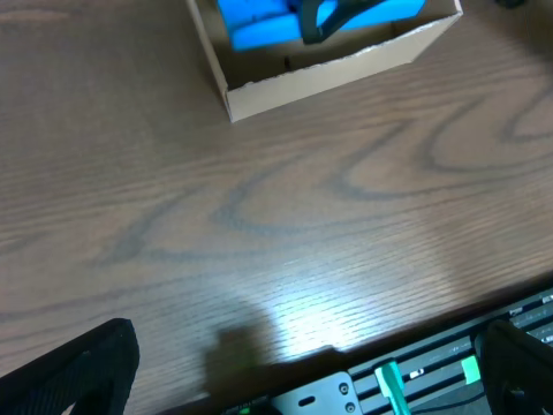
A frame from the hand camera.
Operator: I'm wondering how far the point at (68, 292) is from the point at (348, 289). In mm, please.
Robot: Roughly 258 millimetres.
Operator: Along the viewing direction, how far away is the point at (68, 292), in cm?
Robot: About 35 centimetres from the camera.
